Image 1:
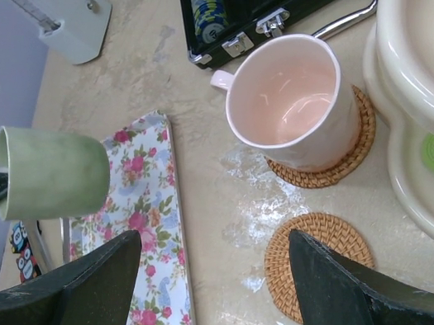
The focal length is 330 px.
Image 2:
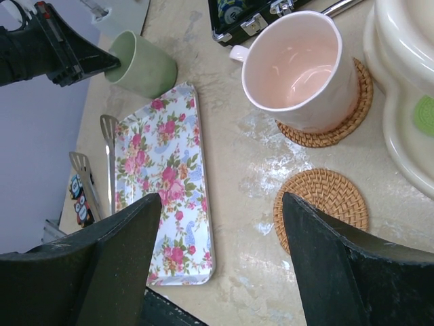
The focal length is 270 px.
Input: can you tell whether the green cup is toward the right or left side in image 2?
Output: Left.
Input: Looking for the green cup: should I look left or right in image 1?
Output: Left.
